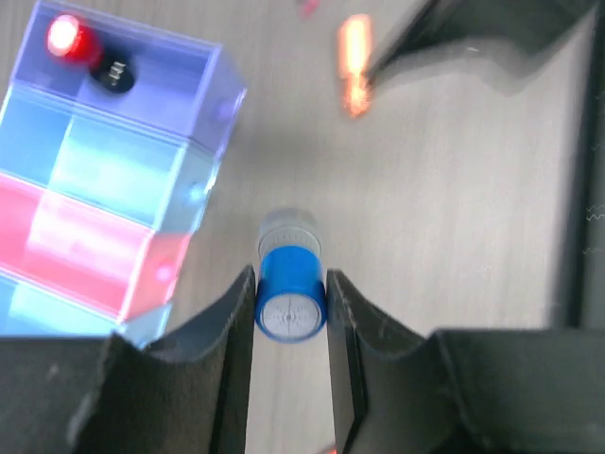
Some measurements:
Does the point at 40,92 lie beyond 15 centimetres of the camera? (Y/N)
Answer: Y
What is the true 3D distance from the point at 501,338 to the point at 40,92? Roughly is fine. Write numbers in words.
Answer: forty centimetres
Please tell me the depth of the point at 220,25 as seen from the camera. Roughly is fine. Write numbers in words.
Answer: thirty-six centimetres
Of the two, the point at 101,51 and the point at 501,338, which one is farther back?
Answer: the point at 101,51
Now find how far the point at 577,204 is from the point at 101,51. Roughly is fine. Write numbers in words.
Answer: forty-four centimetres
